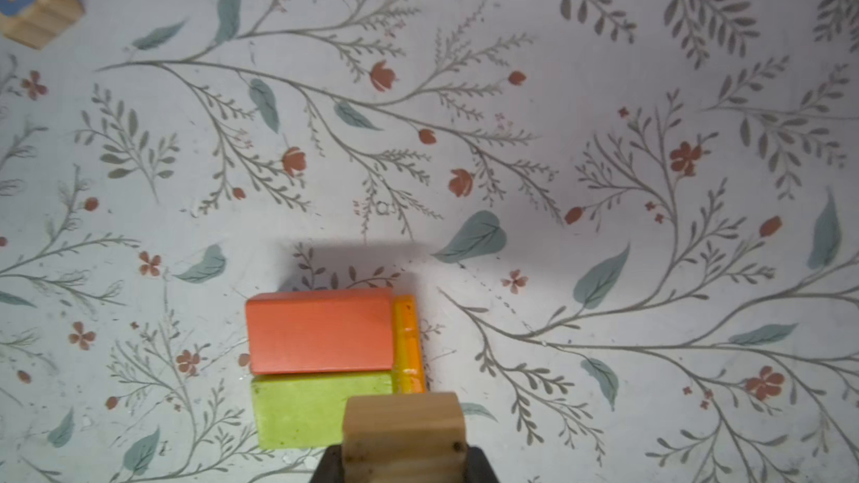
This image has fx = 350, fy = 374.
Teleop here, how wide is the orange slab at <313, 331> so I can set the jaws, in centimetres? Return JSON. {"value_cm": 3.1}
How much is the distance from the lime-green block at <299, 403> to the orange slab at <313, 331>, in centimetres? Return JSON. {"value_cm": 3.0}
What's the spatial distance between the tan wood cube at <30, 2> and the small tan block at <404, 431>, in centimetres? Return JSON. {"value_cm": 22.1}
Compute the real length of the orange slab at <313, 331>. In centimetres, please. Return JSON. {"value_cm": 5.9}
Out of the tan wood cube at <30, 2> and the small tan block at <404, 431>, which is closer in? Return JSON. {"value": "small tan block"}
